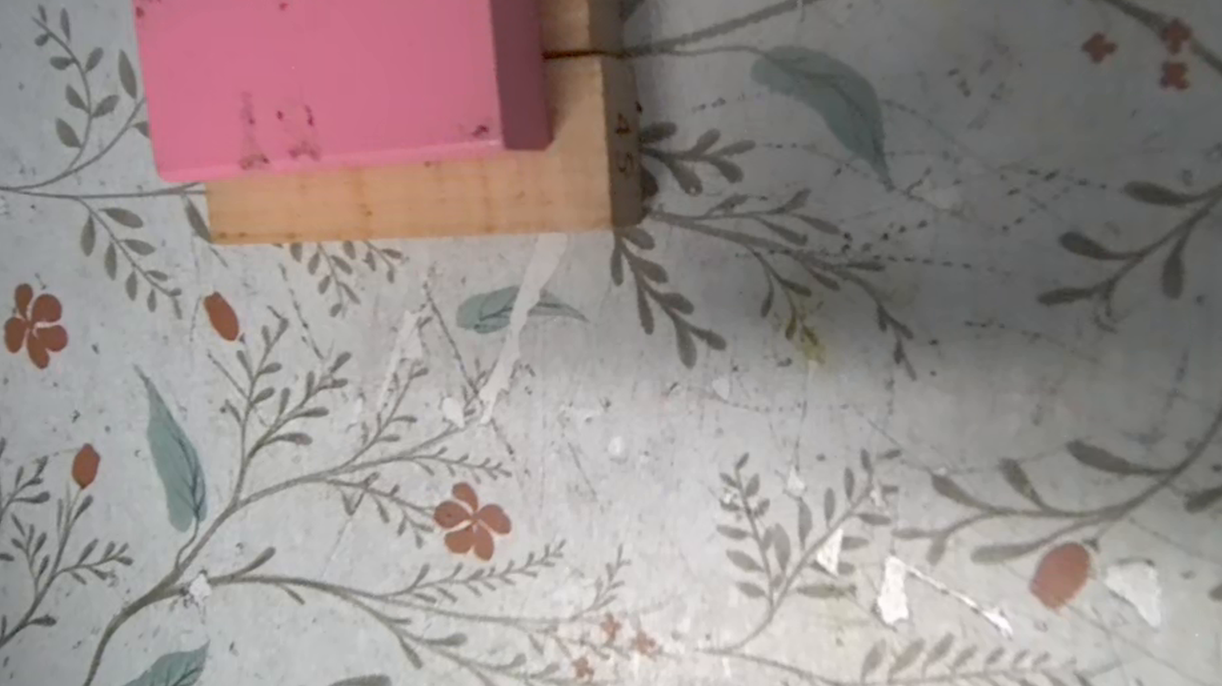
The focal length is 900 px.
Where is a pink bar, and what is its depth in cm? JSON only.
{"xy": [360, 55], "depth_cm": 12.7}
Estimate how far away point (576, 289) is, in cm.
15.5
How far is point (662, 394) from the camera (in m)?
0.15
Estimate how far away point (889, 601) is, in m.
0.15
